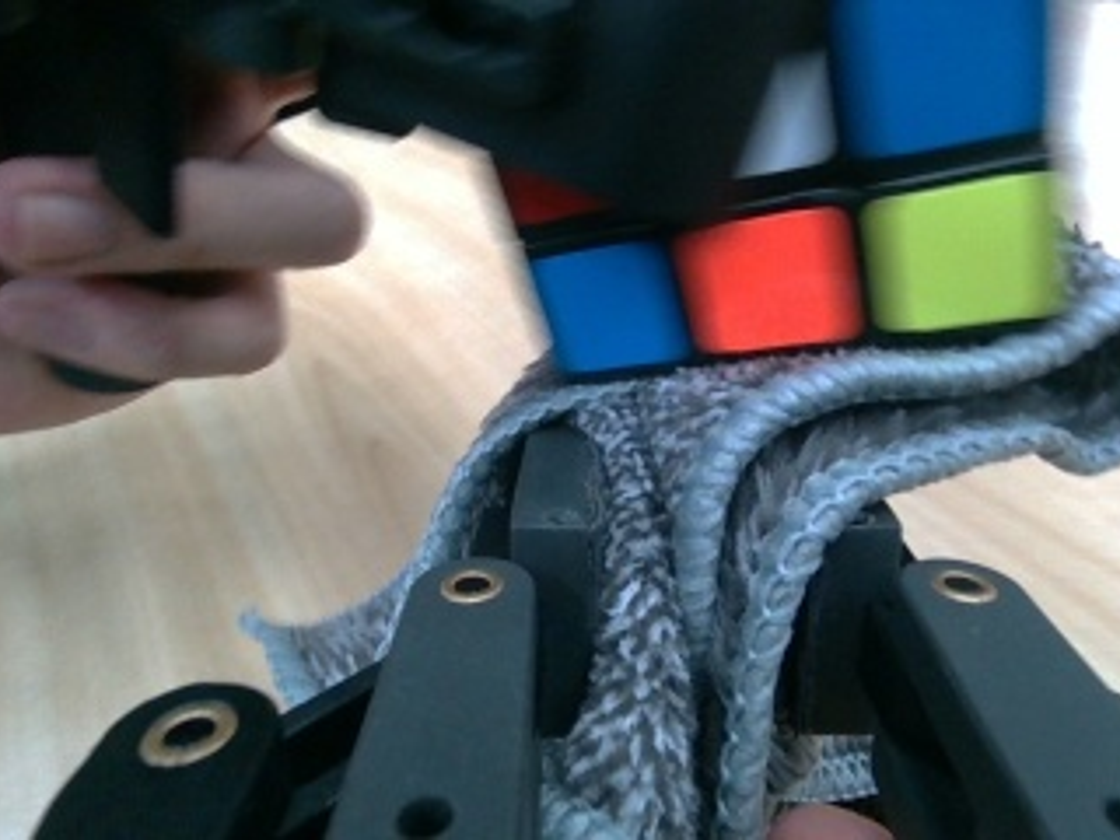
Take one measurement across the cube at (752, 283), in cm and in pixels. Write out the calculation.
True size ≈ 1.8 cm
Opposite edges: (684, 293), (854, 270)
Size in the image = sqrt((854 - 684)^2 + (293 - 270)^2) = 172 px
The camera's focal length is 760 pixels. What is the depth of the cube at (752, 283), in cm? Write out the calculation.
Depth = focal length * true size / size in the image = 760 * 1.8 / 172 = 8.0 cm
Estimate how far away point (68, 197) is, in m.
0.113
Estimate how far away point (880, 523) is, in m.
0.073
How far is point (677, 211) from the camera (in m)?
0.073
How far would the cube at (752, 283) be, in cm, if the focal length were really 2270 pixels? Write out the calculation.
Depth = focal length * true size / size in the image = 2270 * 1.8 / 172 = 23.8 cm
